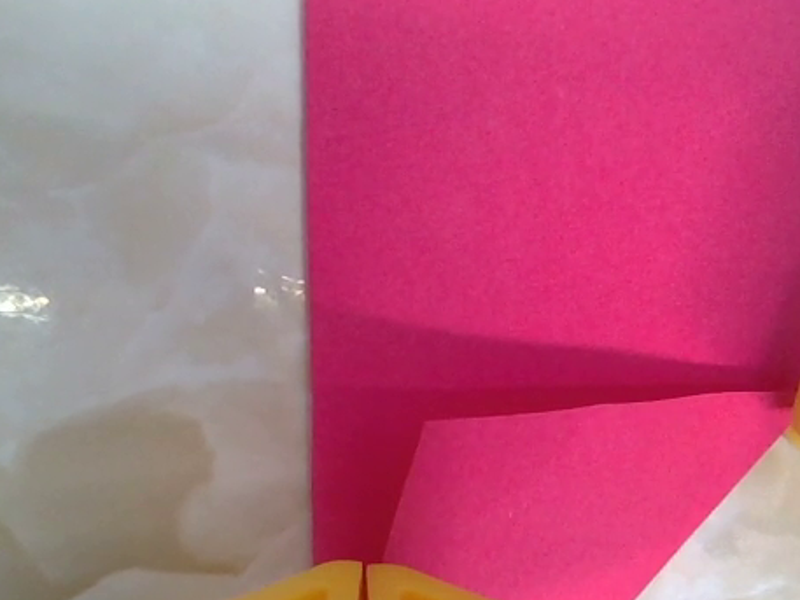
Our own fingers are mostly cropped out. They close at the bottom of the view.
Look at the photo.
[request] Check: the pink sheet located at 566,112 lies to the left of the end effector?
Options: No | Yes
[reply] No
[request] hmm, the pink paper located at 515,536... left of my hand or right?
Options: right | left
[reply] right
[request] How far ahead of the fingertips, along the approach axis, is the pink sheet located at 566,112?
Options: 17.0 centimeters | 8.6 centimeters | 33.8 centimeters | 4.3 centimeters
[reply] 4.3 centimeters
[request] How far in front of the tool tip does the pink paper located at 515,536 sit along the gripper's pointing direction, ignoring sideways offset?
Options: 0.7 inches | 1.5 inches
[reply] 0.7 inches
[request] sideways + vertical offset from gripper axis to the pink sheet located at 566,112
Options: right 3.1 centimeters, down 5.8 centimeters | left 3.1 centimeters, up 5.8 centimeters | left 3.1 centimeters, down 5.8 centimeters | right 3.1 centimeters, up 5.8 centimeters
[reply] right 3.1 centimeters, up 5.8 centimeters
